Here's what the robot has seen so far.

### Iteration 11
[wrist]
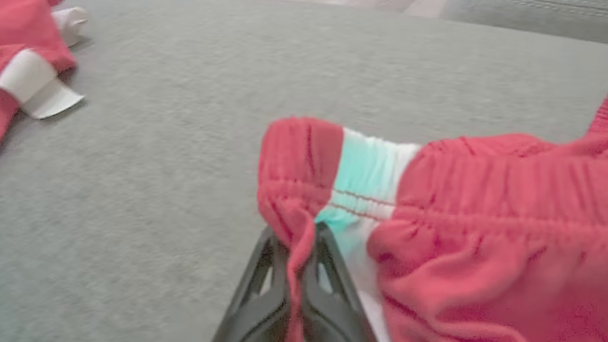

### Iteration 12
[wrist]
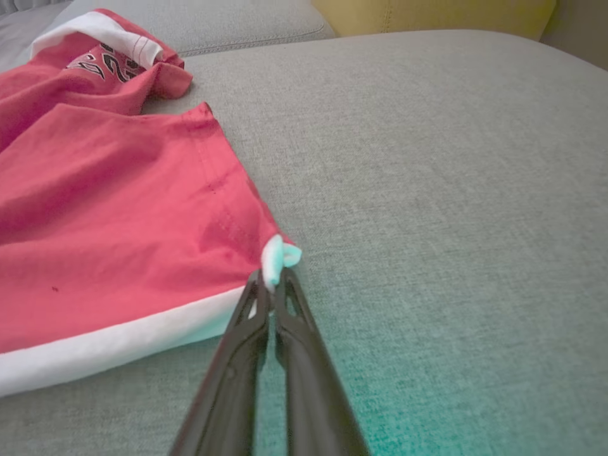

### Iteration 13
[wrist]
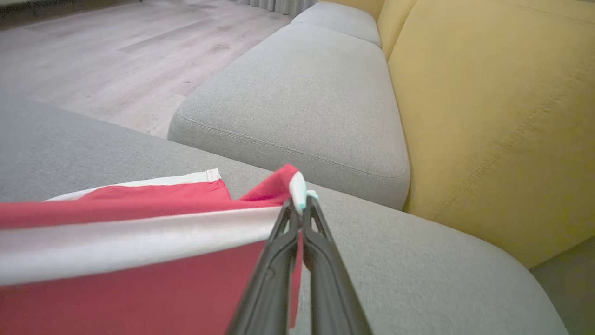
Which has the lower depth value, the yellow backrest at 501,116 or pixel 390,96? The yellow backrest at 501,116
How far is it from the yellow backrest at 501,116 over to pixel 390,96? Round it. Around 44 centimetres
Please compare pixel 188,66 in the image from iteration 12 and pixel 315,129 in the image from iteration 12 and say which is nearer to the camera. Pixel 315,129 in the image from iteration 12
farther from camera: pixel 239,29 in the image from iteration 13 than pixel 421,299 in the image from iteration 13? Yes
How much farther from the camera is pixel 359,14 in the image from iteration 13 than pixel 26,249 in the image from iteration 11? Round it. 162 centimetres
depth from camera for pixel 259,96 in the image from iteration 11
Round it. Around 23 centimetres
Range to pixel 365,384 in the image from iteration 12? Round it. Around 10 centimetres
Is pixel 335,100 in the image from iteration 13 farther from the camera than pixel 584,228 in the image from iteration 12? Yes
